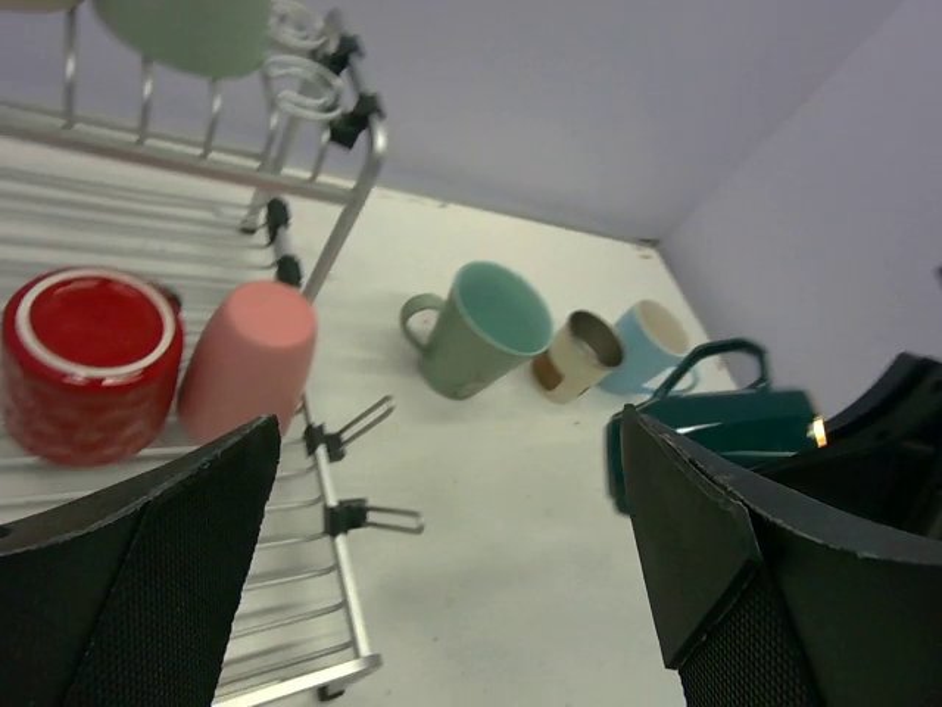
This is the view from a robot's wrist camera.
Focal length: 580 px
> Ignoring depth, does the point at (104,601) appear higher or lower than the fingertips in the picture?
The point at (104,601) is lower in the picture.
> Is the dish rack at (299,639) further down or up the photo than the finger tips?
The dish rack at (299,639) is further down in the photo.
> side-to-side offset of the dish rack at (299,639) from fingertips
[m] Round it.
Lining my fingers up with the dish rack at (299,639) takes a sideways move of 0.11 m left.
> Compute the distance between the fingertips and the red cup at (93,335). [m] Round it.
The gap from the gripper tips to the red cup at (93,335) is around 0.24 m.
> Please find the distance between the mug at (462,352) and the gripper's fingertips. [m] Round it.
The mug at (462,352) is located 0.36 m from the end effector's fingertips.
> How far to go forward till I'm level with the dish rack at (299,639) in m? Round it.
The gripper's remaining advance to be level with the dish rack at (299,639) is 0.03 m.
